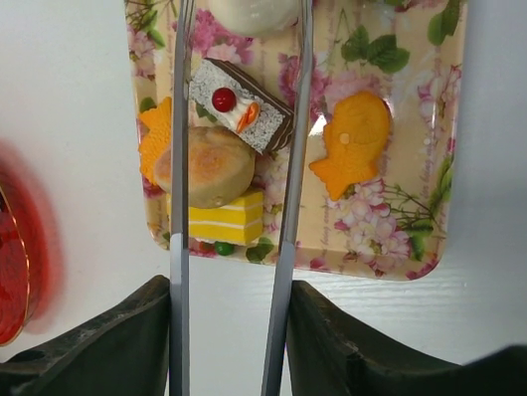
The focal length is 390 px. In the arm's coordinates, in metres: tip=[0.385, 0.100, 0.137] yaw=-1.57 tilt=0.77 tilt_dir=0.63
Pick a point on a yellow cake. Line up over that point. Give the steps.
Yellow cake: pixel (235, 223)
Going straight down, the gripper lands at: (327, 220)
Gap right in the image ≈ -0.053 m
Gap up in the image ≈ -0.002 m
Image right, in the arm's axes = (cos(yaw), sin(yaw)) = (cos(-1.57), sin(-1.57)) = (0.001, -1.000)
Image up, in the arm's axes = (-sin(yaw), cos(yaw)) = (1.000, 0.001)
Move = gap right × image right + gap up × image up = -0.053 × (0.001, -1.000) + (-0.002) × (1.000, 0.001) = (-0.002, 0.053) m
Target = tip + move = (0.385, 0.100) + (-0.002, 0.053) = (0.383, 0.153) m
Length of the move = √((-0.002)² + 0.053²) = 0.053 m
Lined up already (within 0.02 m)? 0.053 ≥ 0.02, so no
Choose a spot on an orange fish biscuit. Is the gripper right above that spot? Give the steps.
Orange fish biscuit: pixel (356, 133)
Going straight down, the gripper lands at: (327, 220)
Gap right in the image ≈ 0.019 m
Gap up in the image ≈ 0.055 m
Image right, in the arm's axes = (cos(yaw), sin(yaw)) = (cos(-1.57), sin(-1.57)) = (0.001, -1.000)
Image up, in the arm's axes = (-sin(yaw), cos(yaw)) = (1.000, 0.001)
Move = gap right × image right + gap up × image up = 0.019 × (0.001, -1.000) + 0.055 × (1.000, 0.001) = (0.055, -0.019) m
Target = tip + move = (0.385, 0.100) + (0.055, -0.019) = (0.440, 0.081) m
Length of the move = √(0.055² + (-0.019)²) = 0.058 m
Lined up (within 0.02 m)? 0.058 ≥ 0.02, so no
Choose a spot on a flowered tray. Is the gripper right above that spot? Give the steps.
Flowered tray: pixel (401, 52)
Going straight down, the gripper lands at: (327, 220)
Gap right in the image ≈ 0.035 m
Gap up in the image ≈ 0.098 m
Image right, in the arm's axes = (cos(yaw), sin(yaw)) = (cos(-1.57), sin(-1.57)) = (0.001, -1.000)
Image up, in the arm's axes = (-sin(yaw), cos(yaw)) = (1.000, 0.001)
Move = gap right × image right + gap up × image up = 0.035 × (0.001, -1.000) + 0.098 × (1.000, 0.001) = (0.098, -0.035) m
Target = tip + move = (0.385, 0.100) + (0.098, -0.035) = (0.483, 0.065) m
Length of the move = √(0.098² + (-0.035)²) = 0.104 m
Lined up (within 0.02 m)? 0.104 ≥ 0.02, so no
